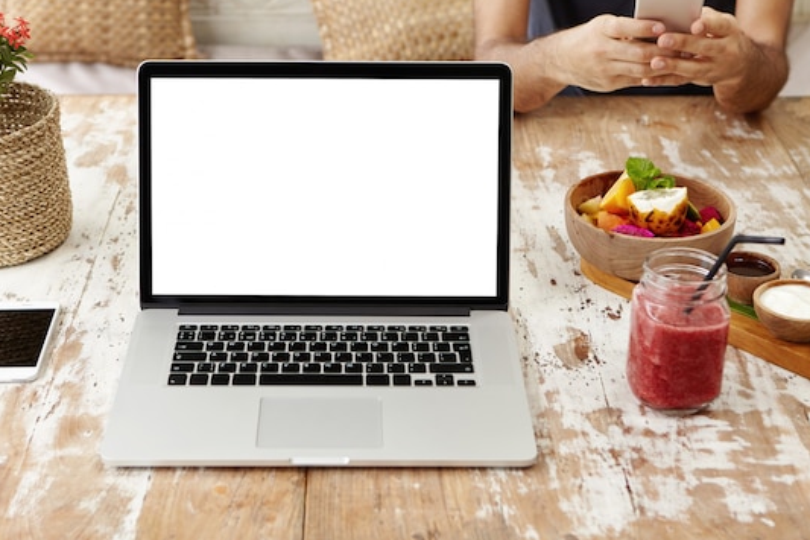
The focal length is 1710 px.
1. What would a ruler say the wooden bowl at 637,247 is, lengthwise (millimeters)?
166 mm
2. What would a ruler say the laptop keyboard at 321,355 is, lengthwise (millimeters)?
270 mm
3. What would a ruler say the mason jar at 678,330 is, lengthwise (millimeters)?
144 mm
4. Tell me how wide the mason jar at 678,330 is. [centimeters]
8.5 cm
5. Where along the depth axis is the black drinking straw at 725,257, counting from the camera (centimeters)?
155.6 cm
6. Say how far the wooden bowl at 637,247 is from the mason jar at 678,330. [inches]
7.7 in
